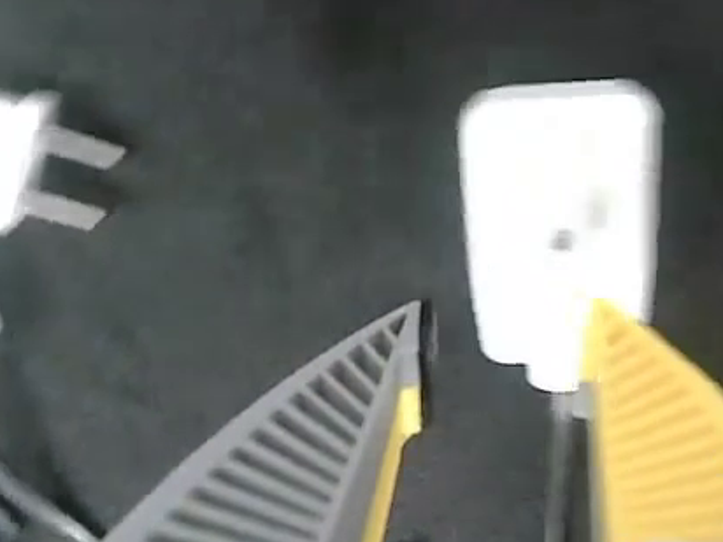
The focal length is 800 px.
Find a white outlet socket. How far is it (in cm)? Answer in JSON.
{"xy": [558, 214], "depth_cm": 15.7}
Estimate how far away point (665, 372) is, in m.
0.11
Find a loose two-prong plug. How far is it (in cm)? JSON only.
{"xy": [7, 164], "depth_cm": 14.9}
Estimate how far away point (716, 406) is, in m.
0.10
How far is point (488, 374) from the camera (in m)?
0.17
